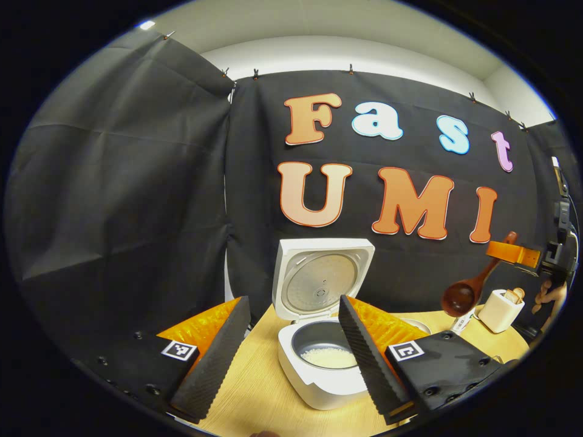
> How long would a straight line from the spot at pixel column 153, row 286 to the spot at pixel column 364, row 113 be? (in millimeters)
1198 millimeters
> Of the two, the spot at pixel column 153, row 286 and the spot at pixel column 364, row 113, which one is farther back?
the spot at pixel column 364, row 113
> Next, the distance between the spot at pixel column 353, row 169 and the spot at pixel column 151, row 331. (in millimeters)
1129 millimeters
